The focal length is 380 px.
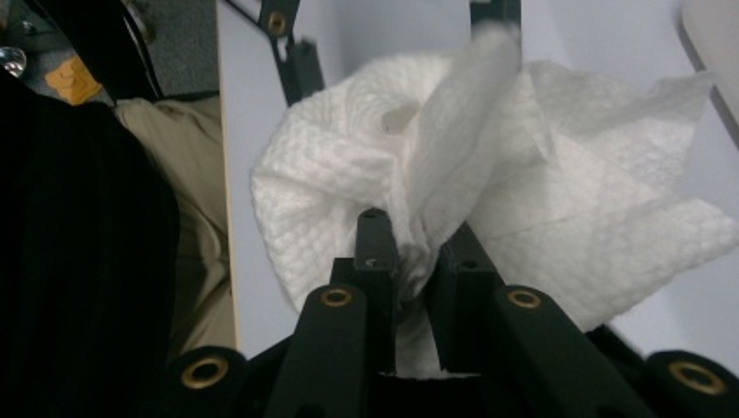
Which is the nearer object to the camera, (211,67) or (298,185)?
(298,185)

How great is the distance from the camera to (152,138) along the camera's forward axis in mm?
351

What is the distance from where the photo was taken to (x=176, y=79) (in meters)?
1.105

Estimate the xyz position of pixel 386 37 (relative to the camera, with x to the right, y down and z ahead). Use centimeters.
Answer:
(1.2, -12.6, 27.6)

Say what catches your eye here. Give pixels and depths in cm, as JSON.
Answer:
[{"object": "wipe", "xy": [349, 175], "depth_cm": 10.3}]

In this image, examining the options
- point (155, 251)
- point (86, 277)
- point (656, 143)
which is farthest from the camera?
point (155, 251)

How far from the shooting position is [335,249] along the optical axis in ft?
0.365

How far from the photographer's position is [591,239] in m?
0.104

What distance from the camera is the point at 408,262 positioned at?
9.2 centimetres

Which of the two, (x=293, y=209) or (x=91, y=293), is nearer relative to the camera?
(x=293, y=209)

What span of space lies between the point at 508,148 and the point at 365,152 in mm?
40

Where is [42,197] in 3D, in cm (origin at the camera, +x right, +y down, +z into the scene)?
(-22.6, -0.8, 26.0)

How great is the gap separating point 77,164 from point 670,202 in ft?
1.160

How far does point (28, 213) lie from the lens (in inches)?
9.96

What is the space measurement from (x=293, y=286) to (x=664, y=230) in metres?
0.100

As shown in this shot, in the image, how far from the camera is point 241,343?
0.680 ft

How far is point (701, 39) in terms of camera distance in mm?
258

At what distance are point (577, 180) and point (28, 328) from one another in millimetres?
318
